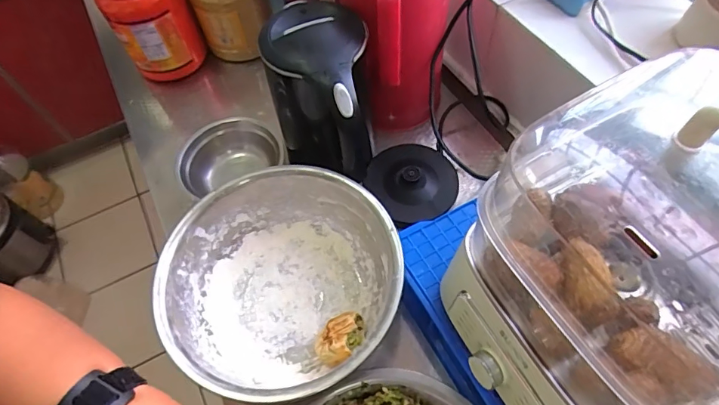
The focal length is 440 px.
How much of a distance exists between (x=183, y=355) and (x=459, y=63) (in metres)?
0.604

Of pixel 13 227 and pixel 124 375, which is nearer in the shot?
pixel 124 375

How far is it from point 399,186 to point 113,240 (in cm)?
149.8

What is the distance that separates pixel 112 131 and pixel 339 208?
1563 mm

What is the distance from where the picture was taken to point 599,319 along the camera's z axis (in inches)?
14.07

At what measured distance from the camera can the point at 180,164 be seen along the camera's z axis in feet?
2.183

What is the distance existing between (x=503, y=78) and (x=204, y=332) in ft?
1.884

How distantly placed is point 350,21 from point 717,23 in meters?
0.441

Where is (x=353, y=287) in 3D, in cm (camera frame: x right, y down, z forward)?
(-0.8, 11.9, 62.4)

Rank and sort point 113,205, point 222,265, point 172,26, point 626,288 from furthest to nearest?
point 113,205, point 172,26, point 222,265, point 626,288

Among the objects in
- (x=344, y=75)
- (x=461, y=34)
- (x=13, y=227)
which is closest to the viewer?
(x=344, y=75)

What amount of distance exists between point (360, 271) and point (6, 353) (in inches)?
16.23

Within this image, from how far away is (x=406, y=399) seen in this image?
504 millimetres

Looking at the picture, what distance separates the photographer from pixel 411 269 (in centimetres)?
54.5

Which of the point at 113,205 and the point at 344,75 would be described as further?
the point at 113,205

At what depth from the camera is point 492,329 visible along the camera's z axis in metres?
0.409

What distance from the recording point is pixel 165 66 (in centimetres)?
82.9

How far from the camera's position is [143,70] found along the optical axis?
860 millimetres

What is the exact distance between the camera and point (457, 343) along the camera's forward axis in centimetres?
50.3

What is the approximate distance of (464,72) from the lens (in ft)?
2.511

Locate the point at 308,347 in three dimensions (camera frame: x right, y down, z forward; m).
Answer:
(-0.067, 0.191, 0.585)

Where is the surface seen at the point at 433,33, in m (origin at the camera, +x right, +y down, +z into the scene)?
(0.106, -0.244, 0.642)

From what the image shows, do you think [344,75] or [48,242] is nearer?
[344,75]
